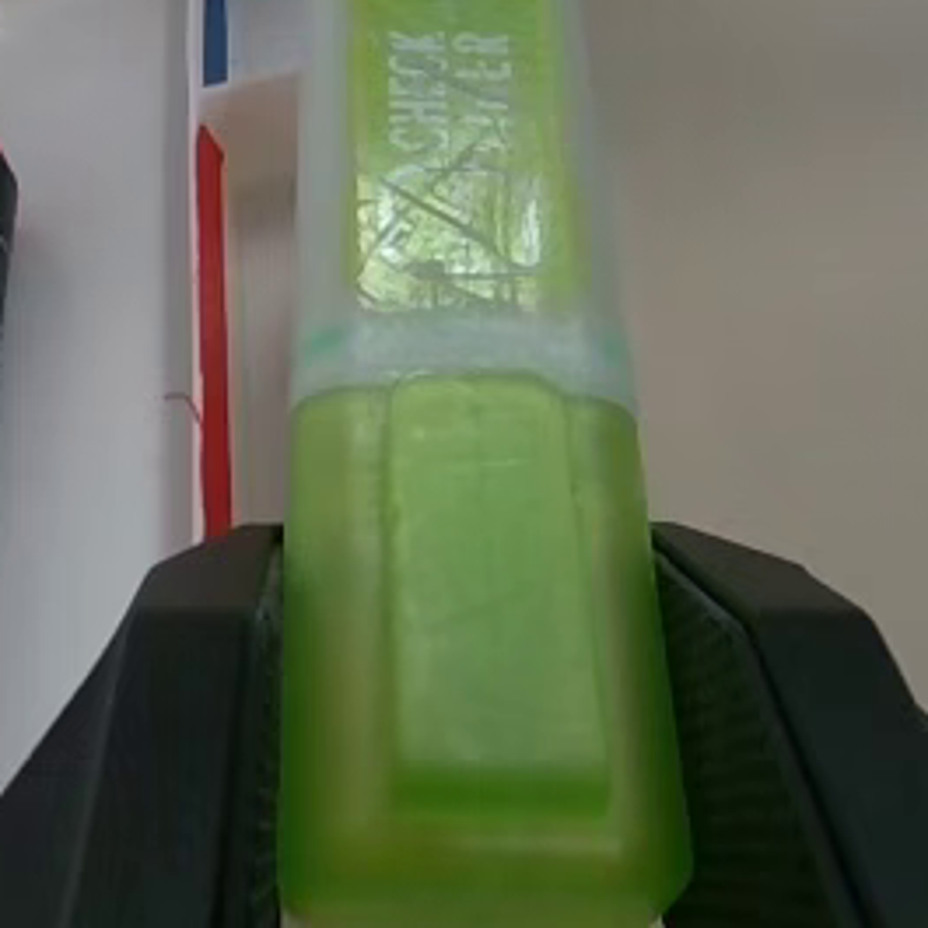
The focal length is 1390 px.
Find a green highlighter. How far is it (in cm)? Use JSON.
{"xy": [481, 751], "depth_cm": 8.5}
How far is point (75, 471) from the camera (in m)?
0.161
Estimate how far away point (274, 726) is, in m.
0.087
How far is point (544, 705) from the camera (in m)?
0.087
